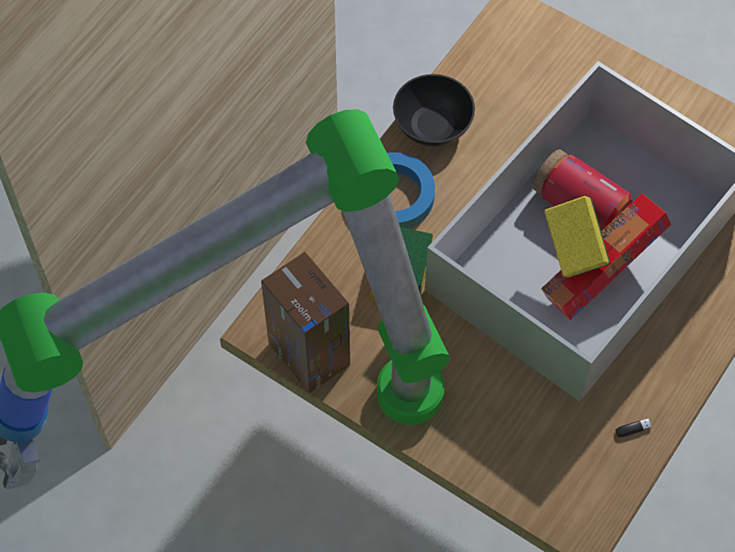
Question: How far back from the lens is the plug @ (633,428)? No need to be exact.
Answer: about 206 centimeters

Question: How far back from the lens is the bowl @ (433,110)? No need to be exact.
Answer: about 230 centimeters

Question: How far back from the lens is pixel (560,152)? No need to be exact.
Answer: about 219 centimeters

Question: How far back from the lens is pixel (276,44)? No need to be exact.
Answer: about 264 centimeters

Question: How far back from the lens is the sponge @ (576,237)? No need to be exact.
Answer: about 208 centimeters

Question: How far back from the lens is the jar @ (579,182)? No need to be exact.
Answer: about 216 centimeters

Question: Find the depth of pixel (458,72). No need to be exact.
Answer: about 233 centimeters

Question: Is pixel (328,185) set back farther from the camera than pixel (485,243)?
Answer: nope

